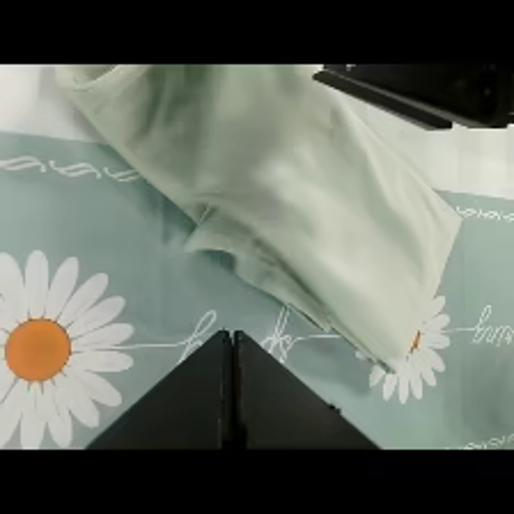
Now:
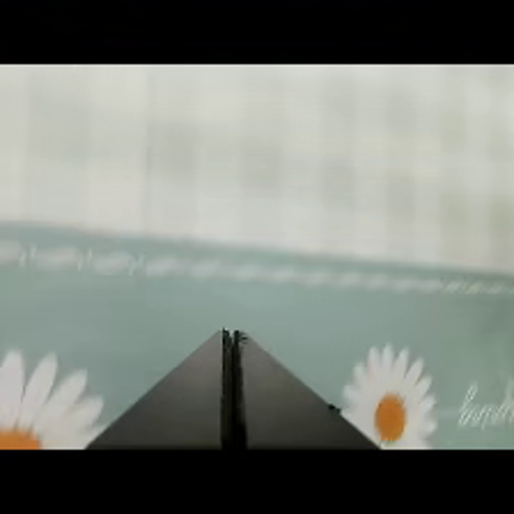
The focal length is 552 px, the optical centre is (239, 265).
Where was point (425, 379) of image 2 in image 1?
[441, 298]
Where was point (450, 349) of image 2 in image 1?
[467, 270]
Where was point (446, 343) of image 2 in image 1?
[463, 263]
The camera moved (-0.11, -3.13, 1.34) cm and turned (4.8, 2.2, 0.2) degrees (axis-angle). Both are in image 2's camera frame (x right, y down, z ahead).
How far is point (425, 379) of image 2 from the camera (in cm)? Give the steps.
Match in image 1: (441, 298)
Lens distortion: small
With the camera's turn undone = (441, 298) rotated by (-4.8, -2.2, -0.2) degrees = (419, 343)
Parallax in y = 343 - 379 = -36 px
Pixels from centre = 343 - 265 = 78 px
Depth = (focal length · move down - pixels from centre · move ahead) / parallax = (552 · (-3.13) - 78 · 1.34) / (-36) = (-1727.76 - 104.52) / (-36) = -1832.28 / (-36) = 50.9 cm
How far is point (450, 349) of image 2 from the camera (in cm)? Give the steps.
Match in image 1: (467, 270)
Lens distortion: small
With the camera's turn undone = (467, 270) rotated by (-4.8, -2.2, -0.2) degrees = (444, 315)
Parallax in y = 315 - 349 = -34 px
Pixels from centre = 315 - 265 = 50 px
Depth = (focal length · move down - pixels from centre · move ahead) / parallax = (552 · (-3.13) - 50 · 1.34) / (-34) = (-1727.76 - 67) / (-34) = -1794.76 / (-34) = 52.8 cm
